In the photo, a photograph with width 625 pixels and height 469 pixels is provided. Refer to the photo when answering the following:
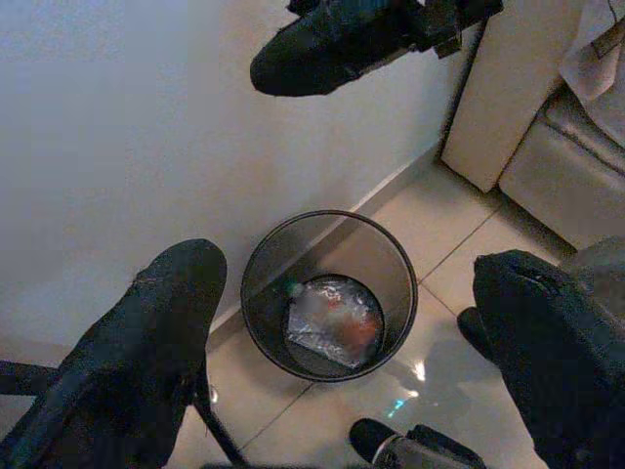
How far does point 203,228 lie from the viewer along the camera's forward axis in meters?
0.521

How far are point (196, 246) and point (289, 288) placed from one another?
0.714m

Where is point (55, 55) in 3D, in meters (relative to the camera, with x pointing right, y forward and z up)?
(-0.172, 0.267, 0.122)

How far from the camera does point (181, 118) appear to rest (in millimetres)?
375

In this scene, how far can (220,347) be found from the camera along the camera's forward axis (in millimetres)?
806

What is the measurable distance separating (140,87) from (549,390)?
0.347m

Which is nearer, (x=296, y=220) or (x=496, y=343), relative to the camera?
(x=496, y=343)

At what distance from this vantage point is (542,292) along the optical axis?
7.6cm

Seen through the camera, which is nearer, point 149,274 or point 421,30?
point 149,274

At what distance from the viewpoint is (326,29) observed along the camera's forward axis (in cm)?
15.9

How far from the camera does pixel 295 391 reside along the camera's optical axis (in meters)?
0.774

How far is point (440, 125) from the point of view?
2.832 ft

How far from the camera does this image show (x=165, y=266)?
84mm

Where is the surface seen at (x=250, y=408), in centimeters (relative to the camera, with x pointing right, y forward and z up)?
(-12.0, 76.3, -32.2)

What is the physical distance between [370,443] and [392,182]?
51.7 centimetres

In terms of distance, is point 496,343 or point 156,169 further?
point 156,169

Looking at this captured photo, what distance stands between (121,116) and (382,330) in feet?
1.931

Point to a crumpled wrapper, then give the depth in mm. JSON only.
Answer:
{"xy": [333, 320], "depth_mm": 789}
